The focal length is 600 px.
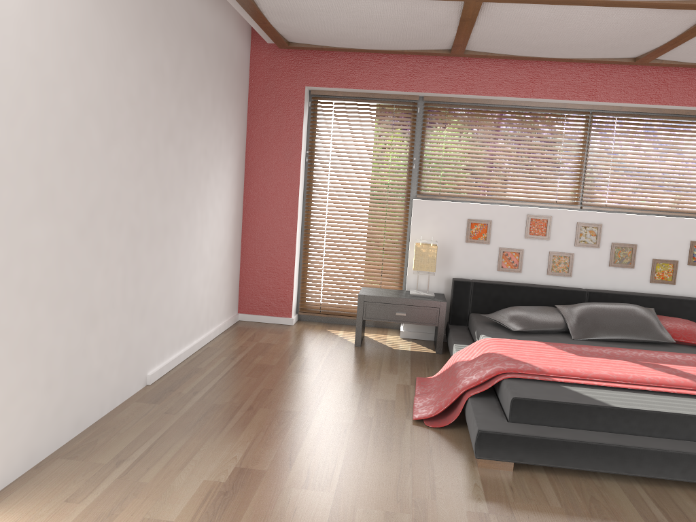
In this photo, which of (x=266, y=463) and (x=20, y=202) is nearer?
(x=20, y=202)

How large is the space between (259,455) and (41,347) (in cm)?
106

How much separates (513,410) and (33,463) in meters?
2.15

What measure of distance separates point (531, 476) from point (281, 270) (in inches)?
124

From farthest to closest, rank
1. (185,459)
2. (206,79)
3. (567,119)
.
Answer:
(567,119) > (206,79) > (185,459)

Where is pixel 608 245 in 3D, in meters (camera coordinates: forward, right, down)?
(4.98, 2.15, -0.13)

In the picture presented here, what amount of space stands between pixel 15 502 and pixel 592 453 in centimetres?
239

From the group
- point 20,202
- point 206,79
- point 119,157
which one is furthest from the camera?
point 206,79

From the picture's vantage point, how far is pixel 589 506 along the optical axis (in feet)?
8.25

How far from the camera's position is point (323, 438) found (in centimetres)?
302

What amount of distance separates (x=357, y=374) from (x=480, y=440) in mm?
1455

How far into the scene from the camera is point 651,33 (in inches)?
150

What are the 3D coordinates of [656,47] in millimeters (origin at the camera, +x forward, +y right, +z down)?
(4210, 2153, -1488)

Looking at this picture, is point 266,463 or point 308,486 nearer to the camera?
point 308,486

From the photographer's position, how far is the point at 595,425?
2859mm

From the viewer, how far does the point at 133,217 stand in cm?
326

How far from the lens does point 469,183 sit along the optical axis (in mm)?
5327

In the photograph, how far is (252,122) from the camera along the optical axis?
5277mm

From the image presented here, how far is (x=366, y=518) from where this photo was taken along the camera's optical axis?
231 centimetres

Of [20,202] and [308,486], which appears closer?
[20,202]

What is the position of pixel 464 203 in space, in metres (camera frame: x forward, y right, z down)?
(5.07, 0.98, -0.48)

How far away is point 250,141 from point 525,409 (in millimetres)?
3439

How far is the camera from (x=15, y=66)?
2.22m
